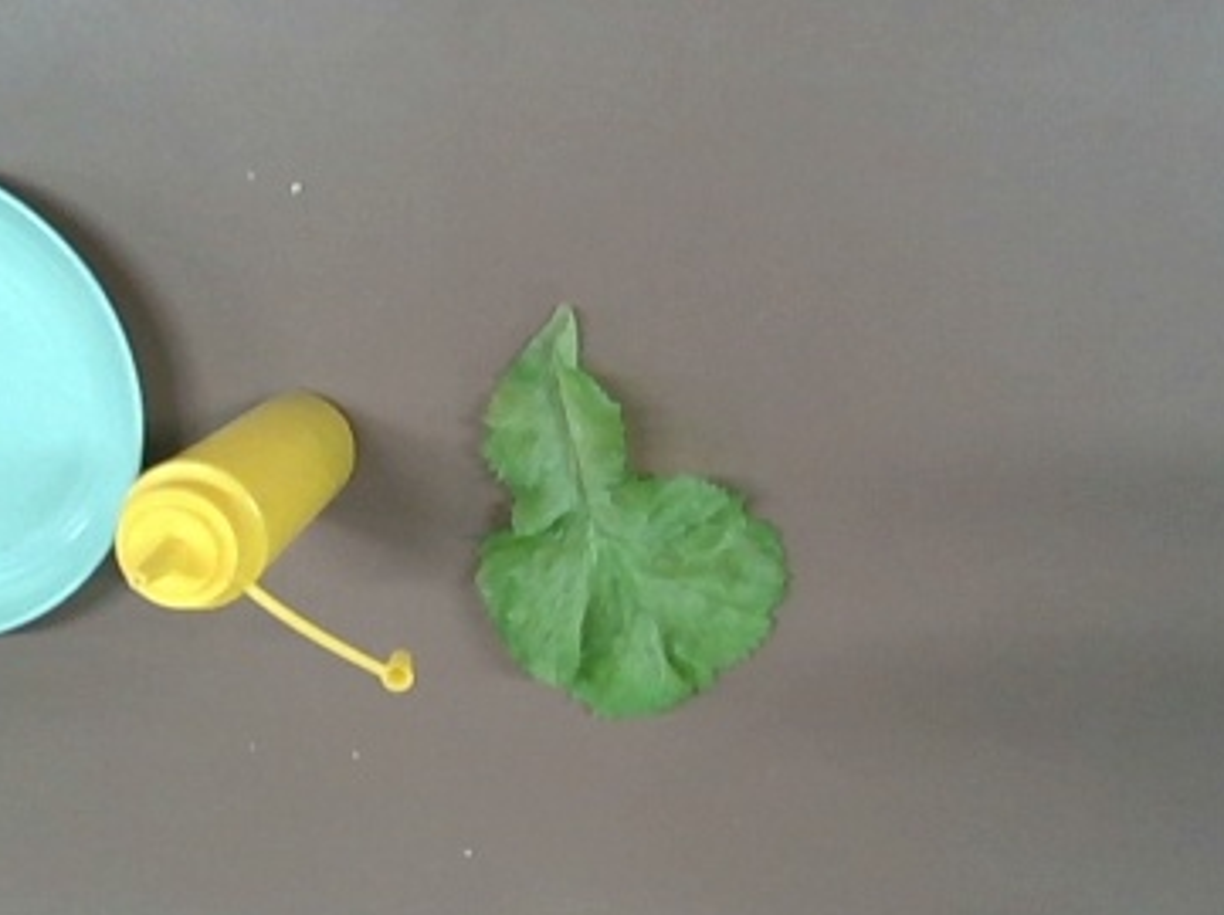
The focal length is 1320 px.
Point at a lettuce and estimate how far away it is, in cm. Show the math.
Pixel: (618, 550)
Opposite edges: (483, 420), (719, 676)
Size in the image = sqrt((719 - 483)^2 + (676 - 420)^2) = 348 px
Actual size ≈ 14.6 cm
Depth = focal length * actual size / size in the image = 1320 * 14.6 / 348 = 55.4 cm
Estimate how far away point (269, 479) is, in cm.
42.8
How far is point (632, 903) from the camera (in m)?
0.590
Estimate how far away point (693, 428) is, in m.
0.529
